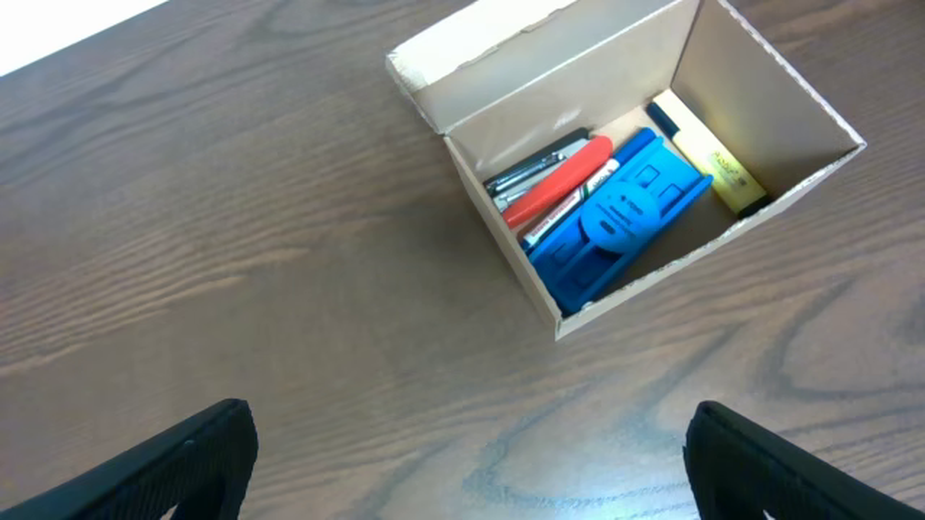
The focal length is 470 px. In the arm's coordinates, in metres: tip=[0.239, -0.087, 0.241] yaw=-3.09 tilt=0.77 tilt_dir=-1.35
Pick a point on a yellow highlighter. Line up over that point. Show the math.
Yellow highlighter: pixel (737, 187)
Where the gripper would land: (519, 413)
Gap right in the picture ~ 0.162 m
Gap up in the picture ~ 0.158 m
Picture right, in the arm's axes = (cos(yaw), sin(yaw)) = (cos(-3.09), sin(-3.09)) = (-0.999, -0.052)
Picture up, in the arm's axes = (-sin(yaw), cos(yaw)) = (0.052, -0.999)
Move = gap right * picture right + gap up * picture up = 0.162 * (-0.999, -0.052) + 0.158 * (0.052, -0.999) = (-0.154, -0.166) m
New position = tip + move = (0.239, -0.087) + (-0.154, -0.166) = (0.085, -0.253) m
Length of the move = sqrt((-0.154)**2 + (-0.166)**2) = 0.226 m
Lined up before moving (within 0.02 m)? 0.226 >= 0.02, so no
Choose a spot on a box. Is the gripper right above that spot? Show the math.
Box: pixel (601, 49)
Where the gripper would land: (519, 413)
Gap right in the picture ~ 0.060 m
Gap up in the picture ~ 0.215 m
Picture right, in the arm's axes = (cos(yaw), sin(yaw)) = (cos(-3.09), sin(-3.09)) = (-0.999, -0.052)
Picture up, in the arm's axes = (-sin(yaw), cos(yaw)) = (0.052, -0.999)
Move = gap right * picture right + gap up * picture up = 0.060 * (-0.999, -0.052) + 0.215 * (0.052, -0.999) = (-0.049, -0.218) m
New position = tip + move = (0.239, -0.087) + (-0.049, -0.218) = (0.190, -0.305) m
Length of the move = sqrt((-0.049)**2 + (-0.218)**2) = 0.223 m
Lined up (within 0.02 m)? 0.223 >= 0.02, so no
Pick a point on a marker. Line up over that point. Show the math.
Marker: pixel (643, 137)
Where the gripper would land: (519, 413)
Gap right in the picture ~ 0.101 m
Gap up in the picture ~ 0.203 m
Picture right, in the arm's axes = (cos(yaw), sin(yaw)) = (cos(-3.09), sin(-3.09)) = (-0.999, -0.052)
Picture up, in the arm's axes = (-sin(yaw), cos(yaw)) = (0.052, -0.999)
Move = gap right * picture right + gap up * picture up = 0.101 * (-0.999, -0.052) + 0.203 * (0.052, -0.999) = (-0.090, -0.208) m
New position = tip + move = (0.239, -0.087) + (-0.090, -0.208) = (0.149, -0.295) m
Length of the move = sqrt((-0.090)**2 + (-0.208)**2) = 0.227 m
Lined up before moving (within 0.02 m)? 0.227 >= 0.02, so no
